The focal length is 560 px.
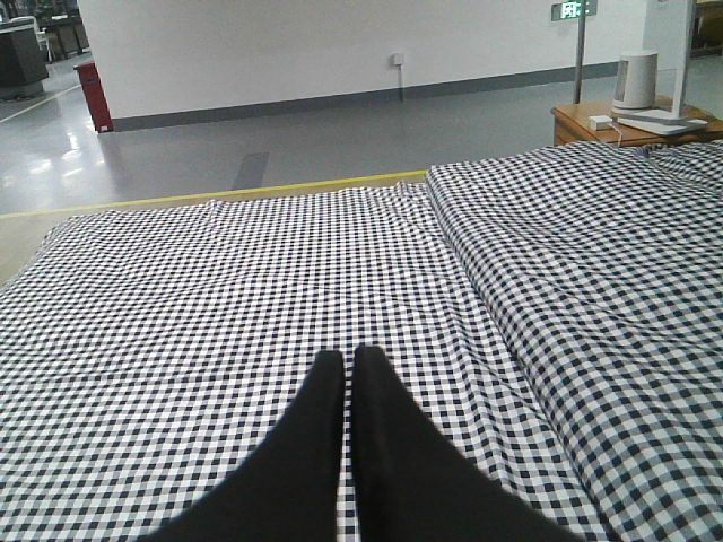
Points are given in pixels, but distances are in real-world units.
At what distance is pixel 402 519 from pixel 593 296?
0.810 meters

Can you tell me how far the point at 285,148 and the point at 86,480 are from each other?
10.233 ft

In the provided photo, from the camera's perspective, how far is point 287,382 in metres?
0.815

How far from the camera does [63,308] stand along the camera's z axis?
3.631 feet

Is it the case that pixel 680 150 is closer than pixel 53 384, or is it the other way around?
pixel 53 384

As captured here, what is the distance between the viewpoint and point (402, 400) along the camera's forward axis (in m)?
0.092

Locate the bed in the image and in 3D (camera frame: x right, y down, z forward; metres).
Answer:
[281,271], at (-0.133, 0.048, 1.123)

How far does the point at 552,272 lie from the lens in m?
0.871

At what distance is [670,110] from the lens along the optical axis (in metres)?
1.769

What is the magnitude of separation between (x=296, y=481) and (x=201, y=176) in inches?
134.50

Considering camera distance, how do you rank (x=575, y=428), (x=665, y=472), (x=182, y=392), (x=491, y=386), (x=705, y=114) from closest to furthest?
(x=665, y=472)
(x=575, y=428)
(x=491, y=386)
(x=182, y=392)
(x=705, y=114)

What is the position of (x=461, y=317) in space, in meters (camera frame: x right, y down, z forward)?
(0.185, 0.115, 0.916)

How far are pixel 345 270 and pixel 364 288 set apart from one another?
0.083 meters

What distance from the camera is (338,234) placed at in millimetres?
1257

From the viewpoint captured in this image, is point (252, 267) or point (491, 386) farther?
point (252, 267)

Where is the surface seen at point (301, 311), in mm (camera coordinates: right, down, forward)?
(-82, 112, 985)

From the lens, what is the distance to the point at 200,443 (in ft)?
2.378

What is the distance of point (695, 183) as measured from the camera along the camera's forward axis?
1.111 m
